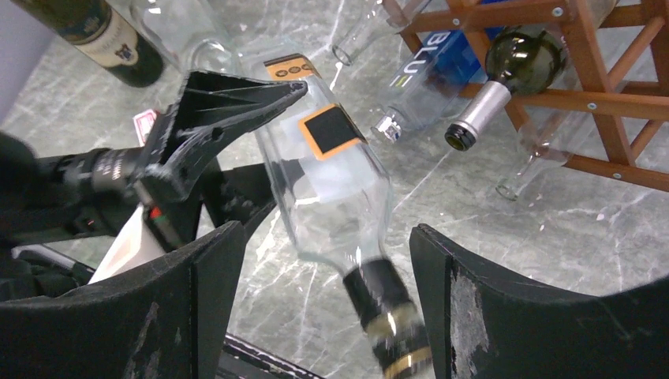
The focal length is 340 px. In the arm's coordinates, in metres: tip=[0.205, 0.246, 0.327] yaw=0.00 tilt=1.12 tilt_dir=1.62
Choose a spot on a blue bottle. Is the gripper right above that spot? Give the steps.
Blue bottle: pixel (421, 90)
Spot straight below the gripper: (337, 239)
Offset right in the image ≈ 0.076 m
Offset up in the image ≈ 0.188 m
Image right, in the arm's axes = (cos(yaw), sin(yaw)) = (cos(0.00), sin(0.00)) = (1.000, 0.000)
Image up, in the arm's axes = (-sin(yaw), cos(yaw)) = (0.000, 1.000)
Move = offset right * image right + offset up * image up = 0.076 * (1.000, 0.000) + 0.188 * (0.000, 1.000) = (0.076, 0.188) m
New position = tip + move = (0.205, 0.246) + (0.076, 0.188) = (0.281, 0.434) m
Length of the move = sqrt(0.076^2 + 0.188^2) = 0.203 m
Lined up (within 0.02 m)? 0.203 >= 0.02, so no
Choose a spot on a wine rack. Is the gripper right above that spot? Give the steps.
Wine rack: pixel (640, 102)
Spot straight below the gripper: (337, 239)
Offset right in the image ≈ 0.245 m
Offset up in the image ≈ 0.123 m
Image right, in the arm's axes = (cos(yaw), sin(yaw)) = (cos(0.00), sin(0.00)) = (1.000, 0.000)
Image up, in the arm's axes = (-sin(yaw), cos(yaw)) = (0.000, 1.000)
Move = offset right * image right + offset up * image up = 0.245 * (1.000, 0.000) + 0.123 * (0.000, 1.000) = (0.245, 0.123) m
New position = tip + move = (0.205, 0.246) + (0.245, 0.123) = (0.450, 0.369) m
Length of the move = sqrt(0.245^2 + 0.123^2) = 0.274 m
Lined up (within 0.02 m)? 0.274 >= 0.02, so no
